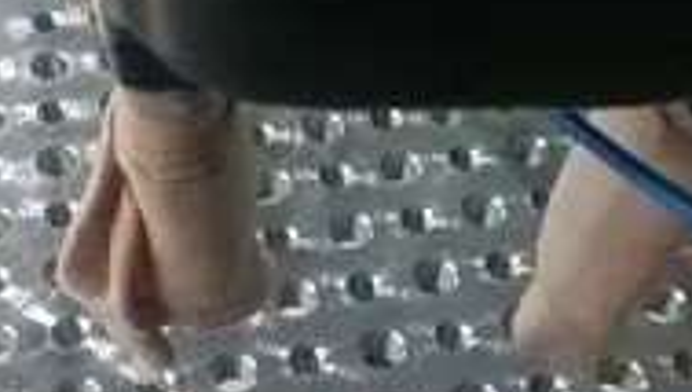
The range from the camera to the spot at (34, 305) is eight inches.
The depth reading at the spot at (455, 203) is nine inches.
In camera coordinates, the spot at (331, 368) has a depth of eight inches.
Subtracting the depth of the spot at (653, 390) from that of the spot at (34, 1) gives two inches.
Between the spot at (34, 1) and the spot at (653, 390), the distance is six inches.
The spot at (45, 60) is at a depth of ten inches.
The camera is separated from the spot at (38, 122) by nine inches.
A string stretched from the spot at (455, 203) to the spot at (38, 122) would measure four inches.
